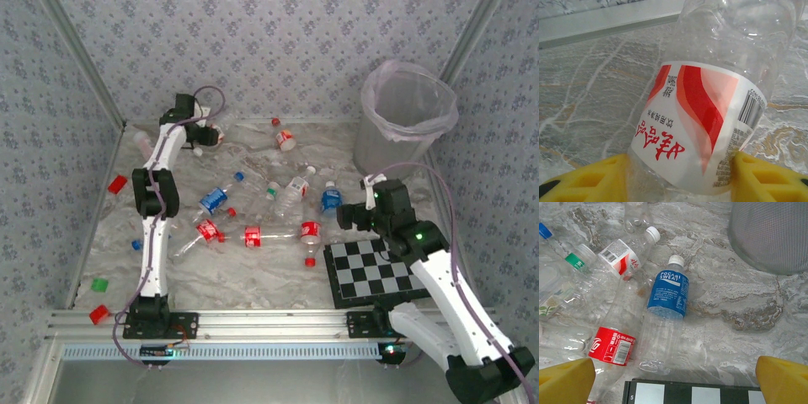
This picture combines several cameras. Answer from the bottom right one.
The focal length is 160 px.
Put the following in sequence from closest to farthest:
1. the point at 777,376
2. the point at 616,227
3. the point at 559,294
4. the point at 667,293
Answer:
the point at 777,376 → the point at 667,293 → the point at 559,294 → the point at 616,227

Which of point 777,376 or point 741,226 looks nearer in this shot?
point 777,376

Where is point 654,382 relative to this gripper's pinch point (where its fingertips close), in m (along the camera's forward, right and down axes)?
(0.146, -0.029, 0.081)

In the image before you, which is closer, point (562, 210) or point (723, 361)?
point (723, 361)

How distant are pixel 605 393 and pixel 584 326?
5.21 inches

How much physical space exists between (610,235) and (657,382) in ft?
1.11

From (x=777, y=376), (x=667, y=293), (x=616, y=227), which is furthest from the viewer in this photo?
(x=616, y=227)

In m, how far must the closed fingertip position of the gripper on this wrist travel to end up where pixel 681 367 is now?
0.20

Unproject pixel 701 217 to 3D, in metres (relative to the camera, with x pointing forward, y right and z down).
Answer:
(0.397, 0.066, -0.209)

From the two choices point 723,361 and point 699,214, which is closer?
point 723,361

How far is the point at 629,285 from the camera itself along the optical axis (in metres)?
0.33

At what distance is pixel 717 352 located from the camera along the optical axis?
28.8cm

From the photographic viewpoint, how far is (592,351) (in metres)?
0.24

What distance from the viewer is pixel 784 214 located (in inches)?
8.82

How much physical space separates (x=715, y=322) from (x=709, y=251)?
0.16 meters

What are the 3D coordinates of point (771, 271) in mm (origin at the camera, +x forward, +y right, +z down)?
(329, 197, -64)

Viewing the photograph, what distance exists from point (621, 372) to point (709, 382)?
0.14 metres

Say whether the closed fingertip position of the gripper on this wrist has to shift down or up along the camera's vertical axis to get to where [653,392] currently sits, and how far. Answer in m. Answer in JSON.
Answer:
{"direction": "down", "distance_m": 0.092}

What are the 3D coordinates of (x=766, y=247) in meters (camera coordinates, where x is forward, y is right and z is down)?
(0.284, 0.161, -0.097)

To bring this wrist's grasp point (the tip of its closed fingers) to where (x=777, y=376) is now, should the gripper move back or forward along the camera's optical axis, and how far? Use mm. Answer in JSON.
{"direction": "back", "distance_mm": 17}

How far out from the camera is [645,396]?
0.761 ft

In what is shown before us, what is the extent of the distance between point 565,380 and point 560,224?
466mm

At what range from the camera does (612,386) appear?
0.27 m

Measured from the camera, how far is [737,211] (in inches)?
11.88

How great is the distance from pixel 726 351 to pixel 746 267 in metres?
0.18

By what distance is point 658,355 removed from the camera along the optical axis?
0.937ft

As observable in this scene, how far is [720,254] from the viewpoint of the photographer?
35.8 cm
